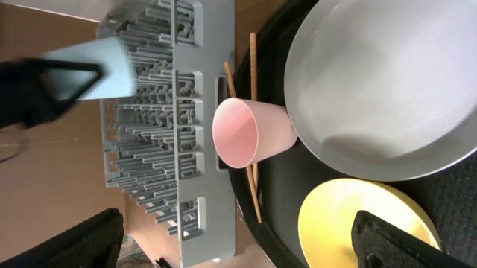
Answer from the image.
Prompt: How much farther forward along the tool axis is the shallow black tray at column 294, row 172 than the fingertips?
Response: 19.0 cm

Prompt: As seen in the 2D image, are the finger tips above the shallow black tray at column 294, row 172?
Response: No

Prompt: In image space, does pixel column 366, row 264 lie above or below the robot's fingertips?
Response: Below

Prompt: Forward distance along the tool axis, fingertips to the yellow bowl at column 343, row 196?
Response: 13.1 cm

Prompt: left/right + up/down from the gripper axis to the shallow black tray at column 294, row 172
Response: Right 7.2 cm, down 10.3 cm

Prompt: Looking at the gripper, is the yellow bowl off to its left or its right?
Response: Right

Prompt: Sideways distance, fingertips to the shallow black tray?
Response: Right 7.2 cm

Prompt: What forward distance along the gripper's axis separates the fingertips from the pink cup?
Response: 20.1 cm

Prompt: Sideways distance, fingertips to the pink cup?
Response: Right 0.8 cm

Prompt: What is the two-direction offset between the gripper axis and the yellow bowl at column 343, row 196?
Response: Right 11.2 cm, down 9.4 cm

